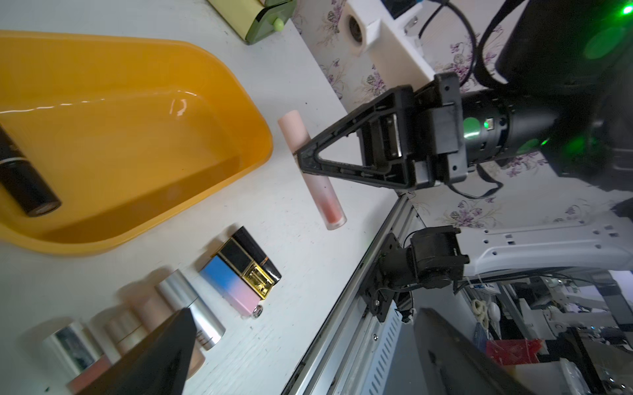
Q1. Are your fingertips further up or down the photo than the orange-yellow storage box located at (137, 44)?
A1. down

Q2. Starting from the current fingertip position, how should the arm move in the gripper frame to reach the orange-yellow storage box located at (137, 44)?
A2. 0.170 m to the left, 0.113 m up, 0.192 m forward

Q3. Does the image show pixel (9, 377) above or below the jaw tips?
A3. below

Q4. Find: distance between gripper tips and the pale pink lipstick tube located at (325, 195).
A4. 0.093 m

